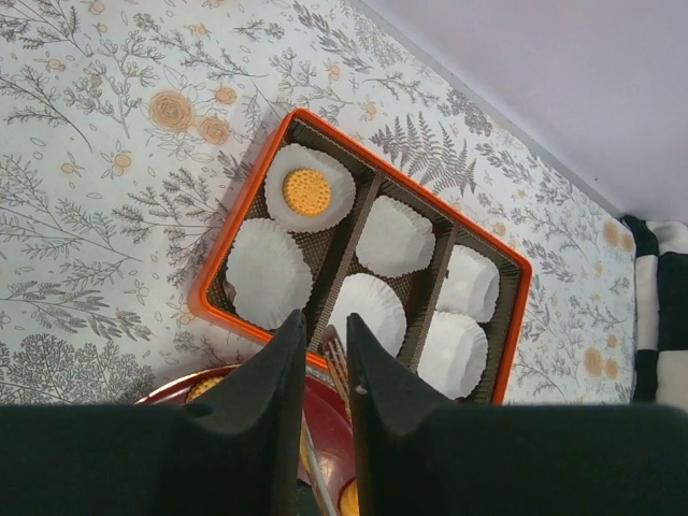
### How far is the yellow cookie at pixel x=304, y=187 from the end of the gripper fingers? Give it in centimetres.
31.7 centimetres

### Depth to the tray at pixel x=327, y=246, please. Give it in centimetres.
45.4 centimetres

### Sideways, where's the tray at pixel x=327, y=246 compared to the fingertips? Give it in centimetres.
0.5 centimetres left

